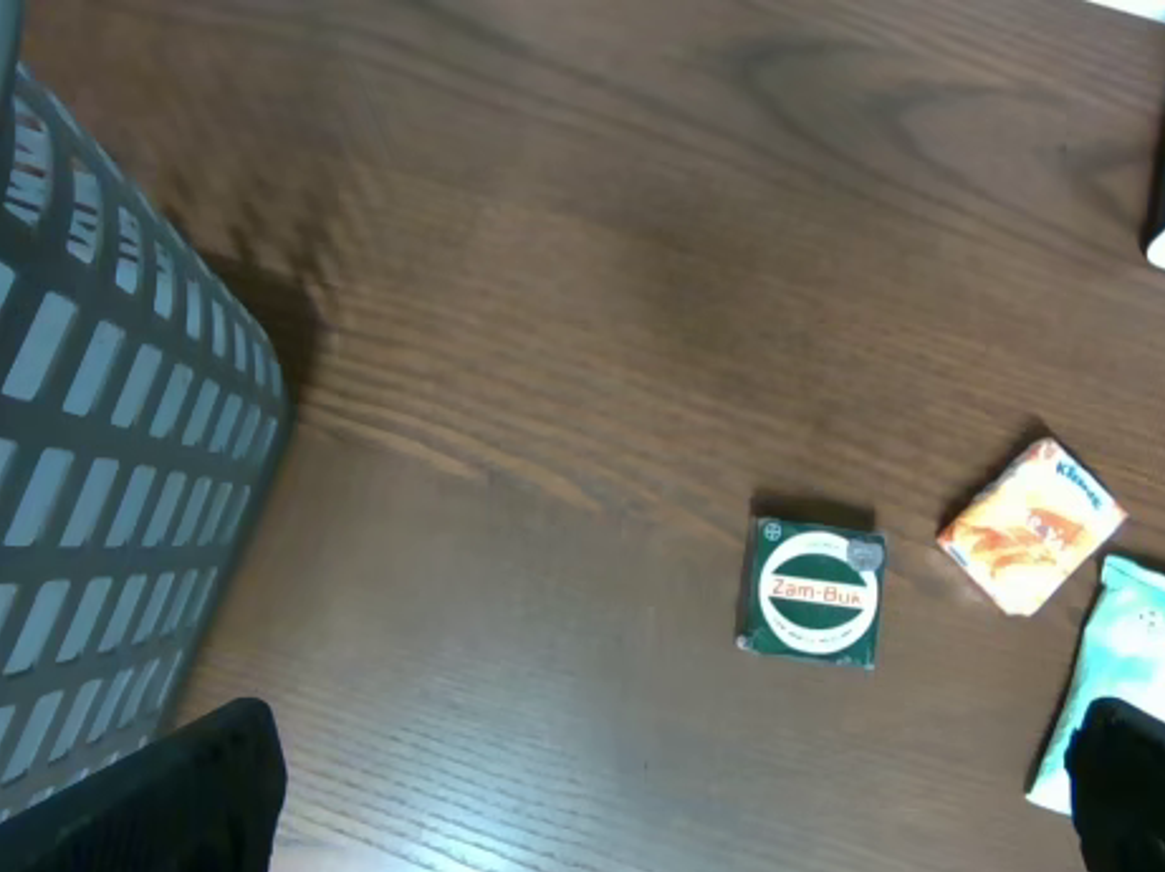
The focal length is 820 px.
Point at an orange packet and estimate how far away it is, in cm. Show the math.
Location: (1042, 519)
Edge pixels: (977, 583), (1088, 473)
Apparent size = sqrt((1088 - 977)**2 + (583 - 473)**2) = 156 px
Physical size ~ 7.6 cm
Depth = focal length * physical size / apparent size = 820 * 7.6 / 156 = 39.9 cm
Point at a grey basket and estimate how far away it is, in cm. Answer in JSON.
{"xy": [74, 413], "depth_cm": 21.2}
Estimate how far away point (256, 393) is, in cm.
32.9
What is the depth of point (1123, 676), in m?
0.393
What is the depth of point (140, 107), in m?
0.427
